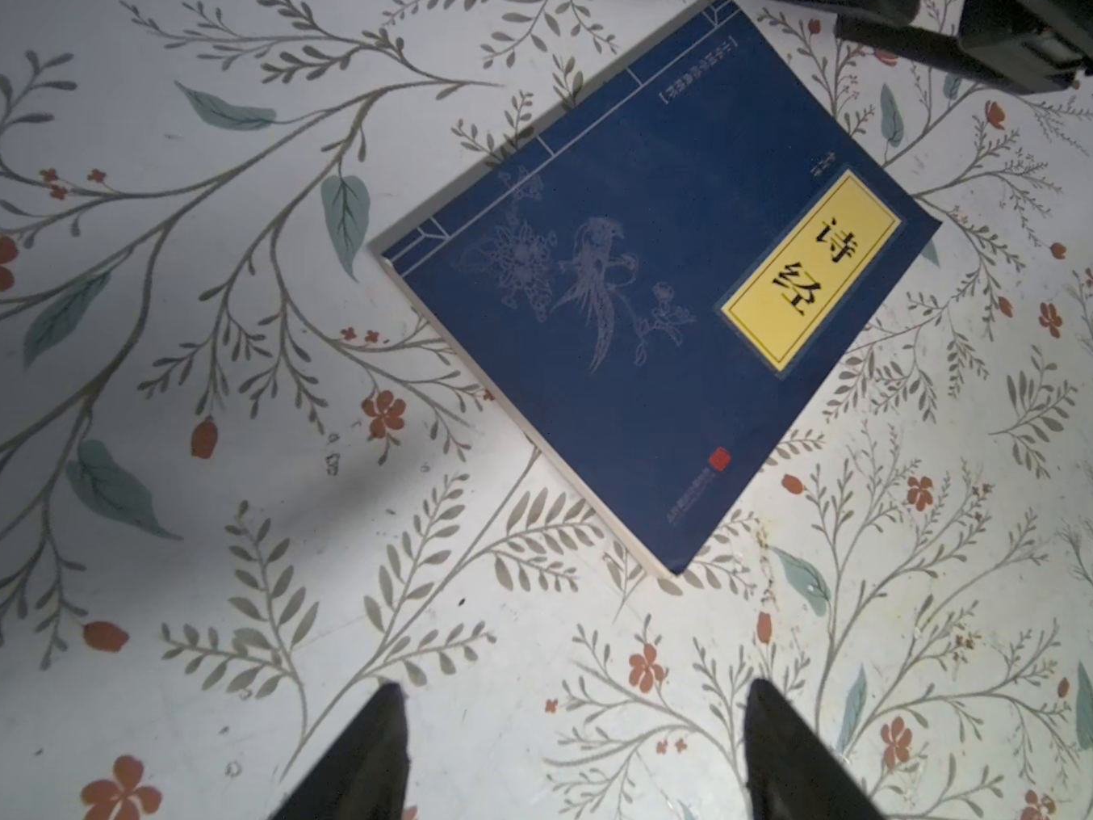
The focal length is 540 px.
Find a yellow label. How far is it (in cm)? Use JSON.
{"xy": [806, 272], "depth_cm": 21.1}
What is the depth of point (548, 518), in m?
0.177
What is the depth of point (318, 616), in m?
0.152
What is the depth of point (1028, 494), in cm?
24.6
